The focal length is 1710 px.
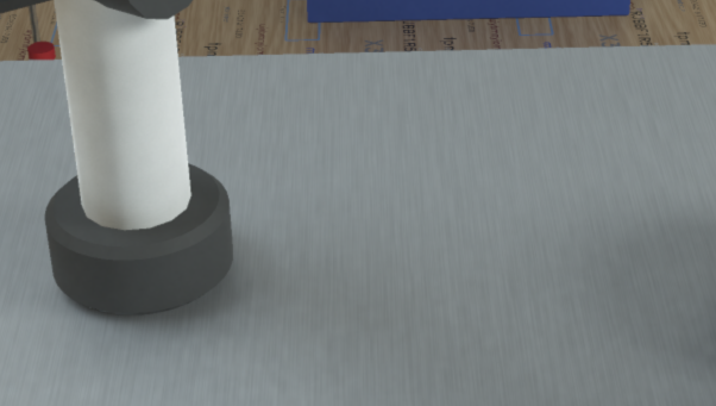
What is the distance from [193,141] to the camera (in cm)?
84.6

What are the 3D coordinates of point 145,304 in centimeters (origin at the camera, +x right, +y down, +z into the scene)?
(-8.9, 4.2, 71.9)

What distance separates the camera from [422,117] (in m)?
0.86

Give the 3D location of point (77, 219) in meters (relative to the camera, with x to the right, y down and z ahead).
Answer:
(-0.118, 0.007, 0.726)

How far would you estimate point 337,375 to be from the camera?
0.69m

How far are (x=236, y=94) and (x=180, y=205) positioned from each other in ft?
0.55

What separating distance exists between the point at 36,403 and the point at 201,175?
0.428 ft

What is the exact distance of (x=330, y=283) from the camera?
74.2 cm

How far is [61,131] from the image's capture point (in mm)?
857

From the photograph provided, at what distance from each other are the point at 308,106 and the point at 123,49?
21.0 centimetres

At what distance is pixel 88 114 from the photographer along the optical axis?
0.69m

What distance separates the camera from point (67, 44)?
68.1 centimetres

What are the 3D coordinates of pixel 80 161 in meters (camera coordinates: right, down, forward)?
(-0.115, -0.017, 0.712)

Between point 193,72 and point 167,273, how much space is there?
21.5cm

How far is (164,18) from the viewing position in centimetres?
66.3

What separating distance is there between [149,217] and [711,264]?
245 millimetres

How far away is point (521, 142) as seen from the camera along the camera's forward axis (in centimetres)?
83.8
